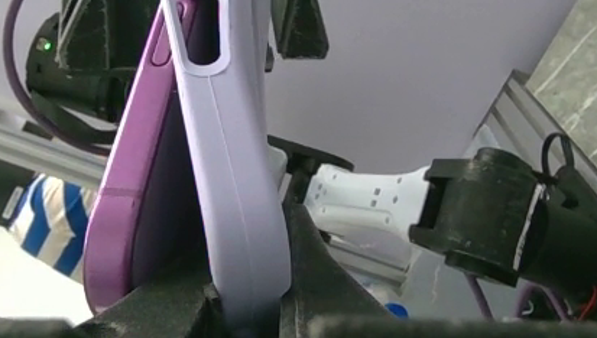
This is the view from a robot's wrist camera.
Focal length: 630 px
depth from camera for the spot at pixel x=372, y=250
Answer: 828 mm
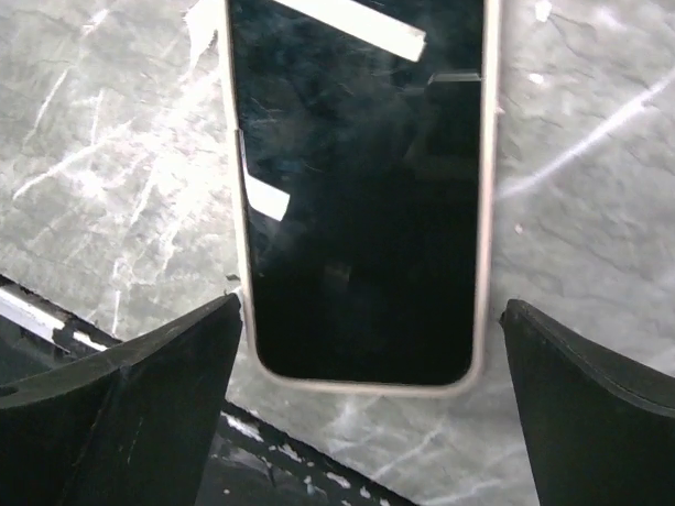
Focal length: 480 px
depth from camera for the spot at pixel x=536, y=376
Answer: 112 mm
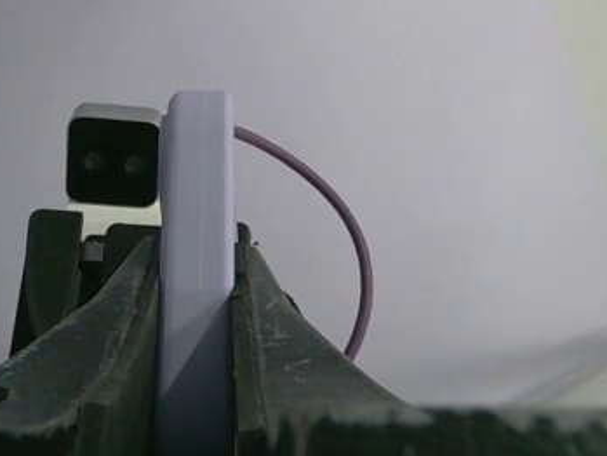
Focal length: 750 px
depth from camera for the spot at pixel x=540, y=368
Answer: 961 mm
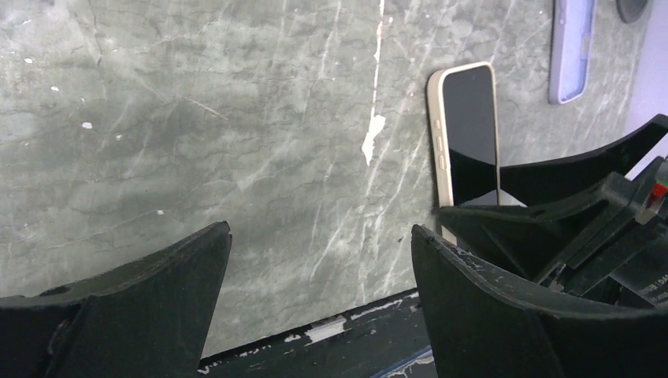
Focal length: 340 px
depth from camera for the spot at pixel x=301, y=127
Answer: 187 mm
